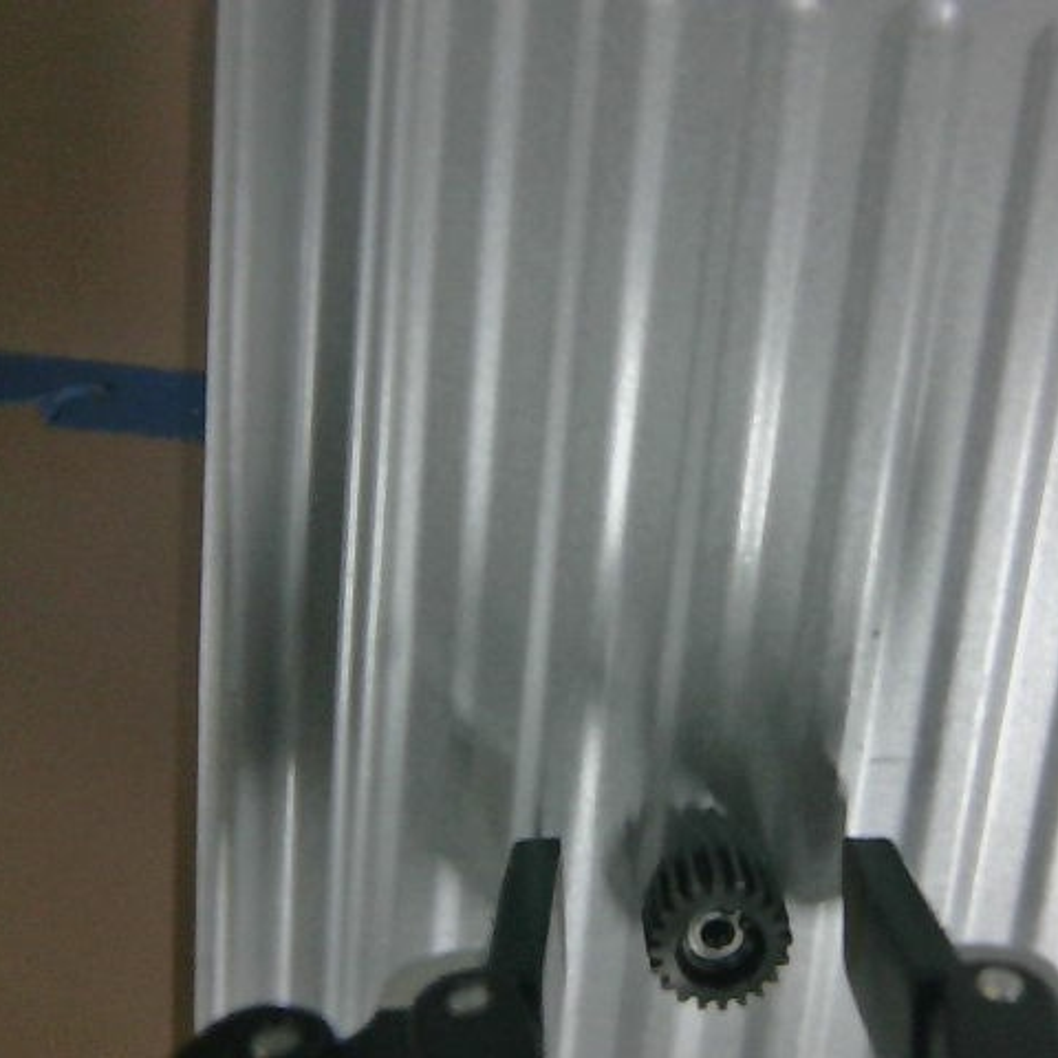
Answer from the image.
[request] For the gear located at (717, 931), is its width over 50 mm?
[reply] No
